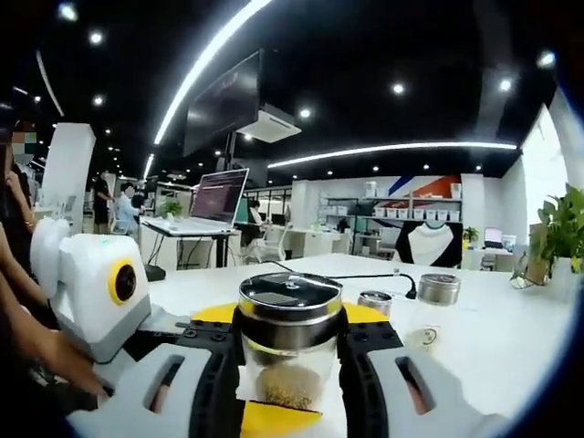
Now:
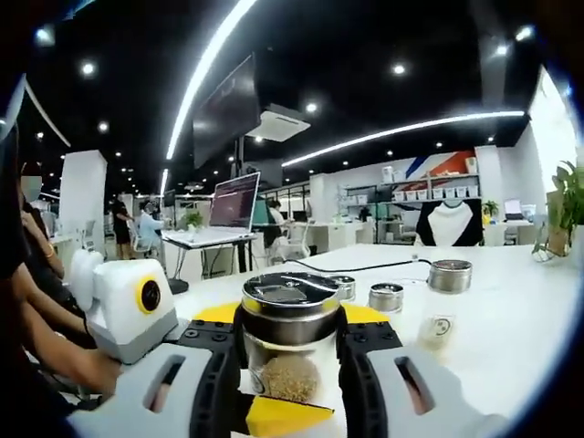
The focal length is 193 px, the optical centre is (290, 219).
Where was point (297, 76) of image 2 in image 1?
[298, 80]
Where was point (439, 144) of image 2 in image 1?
[426, 166]
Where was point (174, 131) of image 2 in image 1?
[167, 117]
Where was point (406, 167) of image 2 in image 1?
[390, 184]
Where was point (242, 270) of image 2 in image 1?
[218, 265]
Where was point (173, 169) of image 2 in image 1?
[160, 155]
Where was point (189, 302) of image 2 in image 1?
[166, 291]
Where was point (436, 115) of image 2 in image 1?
[428, 138]
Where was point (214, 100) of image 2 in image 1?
[214, 91]
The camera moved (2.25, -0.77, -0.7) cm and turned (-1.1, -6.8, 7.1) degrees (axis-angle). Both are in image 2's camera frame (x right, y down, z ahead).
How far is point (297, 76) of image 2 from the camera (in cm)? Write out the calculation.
Match in image 1: (298, 80)
Lens distortion: too large to triangulate
Depth by eye: about 215.3 cm
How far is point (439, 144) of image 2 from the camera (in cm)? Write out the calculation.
Match in image 1: (426, 166)
Lens distortion: too large to triangulate
Depth by eye: about 357.3 cm
